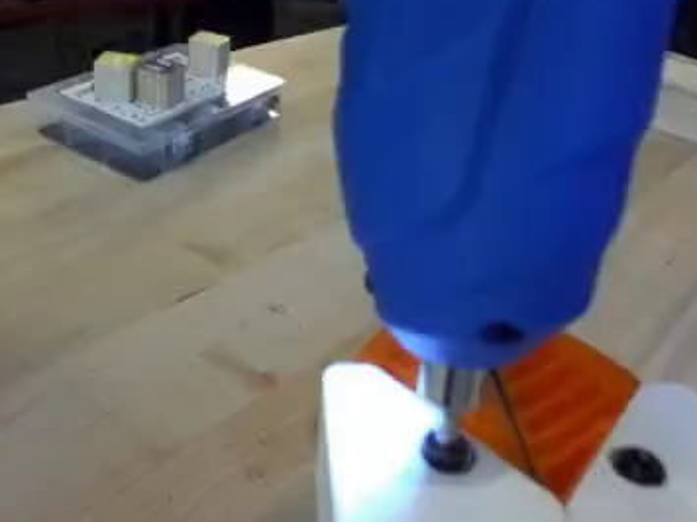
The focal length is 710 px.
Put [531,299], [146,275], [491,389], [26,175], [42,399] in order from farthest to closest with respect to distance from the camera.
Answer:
1. [26,175]
2. [146,275]
3. [42,399]
4. [491,389]
5. [531,299]

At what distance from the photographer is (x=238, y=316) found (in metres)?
0.434

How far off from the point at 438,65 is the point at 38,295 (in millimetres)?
395

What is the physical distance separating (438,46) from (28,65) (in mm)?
2823

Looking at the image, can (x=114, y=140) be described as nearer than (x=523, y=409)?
No

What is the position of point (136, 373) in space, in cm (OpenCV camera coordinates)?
(-11.5, 6.1, 38.0)

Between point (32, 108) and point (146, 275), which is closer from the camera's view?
point (146, 275)

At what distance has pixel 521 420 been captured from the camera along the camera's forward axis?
0.115 meters

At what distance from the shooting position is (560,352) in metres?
0.129

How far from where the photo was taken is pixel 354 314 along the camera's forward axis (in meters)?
0.453

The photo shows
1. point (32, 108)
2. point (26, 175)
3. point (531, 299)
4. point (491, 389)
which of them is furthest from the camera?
point (32, 108)

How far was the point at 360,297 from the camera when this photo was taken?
469mm

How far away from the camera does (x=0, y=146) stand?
575 millimetres

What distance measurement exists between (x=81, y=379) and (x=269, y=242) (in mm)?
182

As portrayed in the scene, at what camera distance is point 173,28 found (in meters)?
2.070

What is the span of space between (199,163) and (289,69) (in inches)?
10.47

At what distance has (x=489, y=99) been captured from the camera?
0.080m

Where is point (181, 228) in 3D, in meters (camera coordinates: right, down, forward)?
(-0.121, -0.023, 0.509)

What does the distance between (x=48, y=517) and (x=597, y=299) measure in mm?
377

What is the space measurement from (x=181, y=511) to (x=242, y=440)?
5.0 centimetres

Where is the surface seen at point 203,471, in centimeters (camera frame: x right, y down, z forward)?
(-6.9, 10.0, 33.2)

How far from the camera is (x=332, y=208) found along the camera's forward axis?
566mm

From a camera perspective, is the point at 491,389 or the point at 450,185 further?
the point at 491,389
